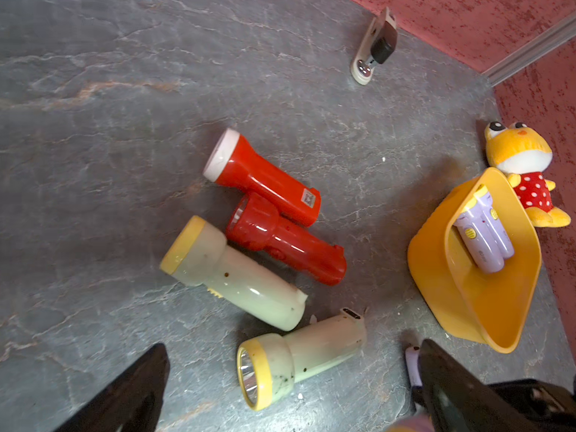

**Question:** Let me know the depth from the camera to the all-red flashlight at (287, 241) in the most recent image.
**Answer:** 0.227 m

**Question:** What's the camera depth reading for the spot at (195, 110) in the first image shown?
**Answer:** 0.254 m

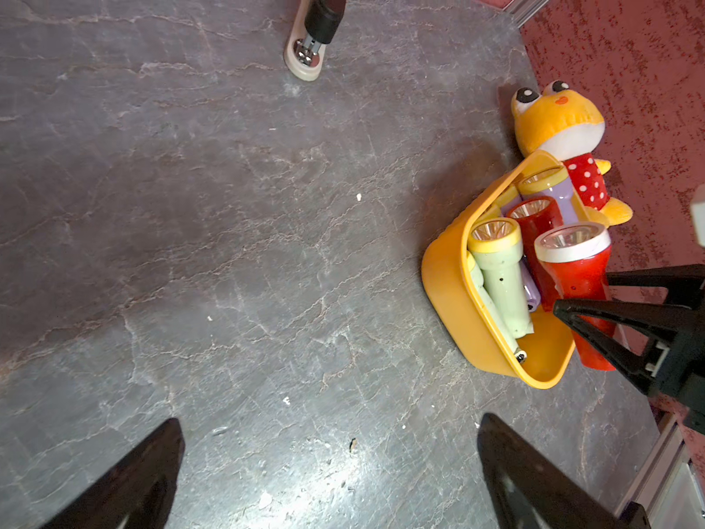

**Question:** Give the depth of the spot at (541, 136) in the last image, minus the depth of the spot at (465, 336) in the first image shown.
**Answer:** 0.106 m

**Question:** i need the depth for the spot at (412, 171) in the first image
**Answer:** 0.397 m

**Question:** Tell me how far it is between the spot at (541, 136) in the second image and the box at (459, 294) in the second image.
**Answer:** 0.289 m

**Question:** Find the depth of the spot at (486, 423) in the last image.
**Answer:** 0.096 m

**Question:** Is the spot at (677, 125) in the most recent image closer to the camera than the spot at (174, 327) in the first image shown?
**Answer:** No

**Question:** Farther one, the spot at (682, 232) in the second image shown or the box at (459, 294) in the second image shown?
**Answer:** The spot at (682, 232) in the second image shown

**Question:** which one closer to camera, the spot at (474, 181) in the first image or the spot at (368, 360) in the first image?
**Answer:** The spot at (368, 360) in the first image

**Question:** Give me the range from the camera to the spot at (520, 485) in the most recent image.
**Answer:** 0.080 m

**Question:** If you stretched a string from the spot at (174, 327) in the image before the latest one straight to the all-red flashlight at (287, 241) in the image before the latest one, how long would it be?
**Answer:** 0.111 m

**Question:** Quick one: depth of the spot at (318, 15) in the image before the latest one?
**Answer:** 0.380 m

